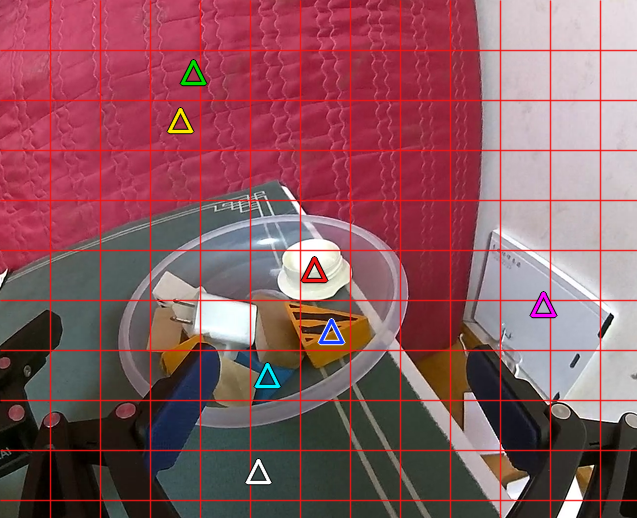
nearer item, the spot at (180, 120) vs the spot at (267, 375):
the spot at (267, 375)
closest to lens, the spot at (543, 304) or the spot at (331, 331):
the spot at (331, 331)
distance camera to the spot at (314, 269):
24.8 cm
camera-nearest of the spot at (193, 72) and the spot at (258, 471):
the spot at (258, 471)
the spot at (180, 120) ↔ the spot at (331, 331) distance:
45.1 cm
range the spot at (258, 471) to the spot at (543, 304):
71.6 cm
